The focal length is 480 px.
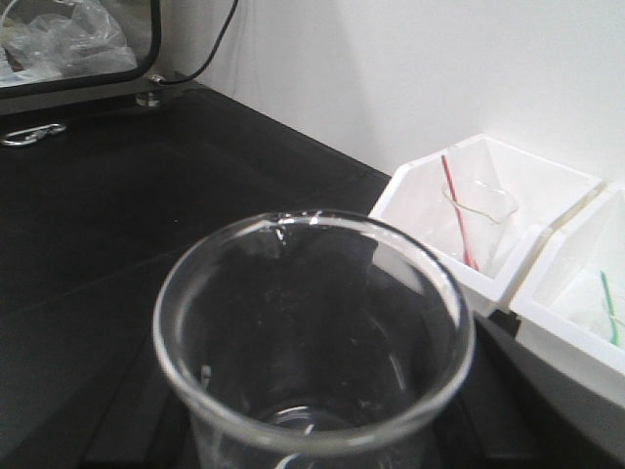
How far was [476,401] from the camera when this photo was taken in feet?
0.28

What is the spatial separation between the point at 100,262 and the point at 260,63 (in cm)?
52.7

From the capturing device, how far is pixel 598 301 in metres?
0.53

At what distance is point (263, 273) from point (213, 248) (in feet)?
0.05

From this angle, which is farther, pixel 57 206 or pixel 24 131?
pixel 24 131

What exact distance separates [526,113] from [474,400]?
0.59m

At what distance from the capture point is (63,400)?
364mm

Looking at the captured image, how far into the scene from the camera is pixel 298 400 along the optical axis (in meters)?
0.12

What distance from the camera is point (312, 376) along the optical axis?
12.3 centimetres

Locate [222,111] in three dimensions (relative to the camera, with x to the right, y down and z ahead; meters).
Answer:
(-0.165, -0.197, 0.901)

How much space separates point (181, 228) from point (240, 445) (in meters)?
0.51

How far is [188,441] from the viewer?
0.09 meters

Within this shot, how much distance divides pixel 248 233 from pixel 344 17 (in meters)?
0.71

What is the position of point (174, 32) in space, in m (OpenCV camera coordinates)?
(-0.241, -0.327, 0.860)

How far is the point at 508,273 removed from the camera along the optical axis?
44.2 cm

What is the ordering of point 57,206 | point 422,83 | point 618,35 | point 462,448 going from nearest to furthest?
point 462,448 → point 618,35 → point 57,206 → point 422,83

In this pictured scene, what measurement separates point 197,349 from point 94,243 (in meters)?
0.47

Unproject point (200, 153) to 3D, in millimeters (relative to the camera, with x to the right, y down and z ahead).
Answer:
(-169, -98, 742)

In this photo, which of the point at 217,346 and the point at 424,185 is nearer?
the point at 217,346

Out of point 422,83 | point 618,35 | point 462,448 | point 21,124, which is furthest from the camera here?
point 21,124

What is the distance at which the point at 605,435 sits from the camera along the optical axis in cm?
6.6

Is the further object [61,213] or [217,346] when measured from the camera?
[61,213]

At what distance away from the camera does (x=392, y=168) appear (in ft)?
2.48
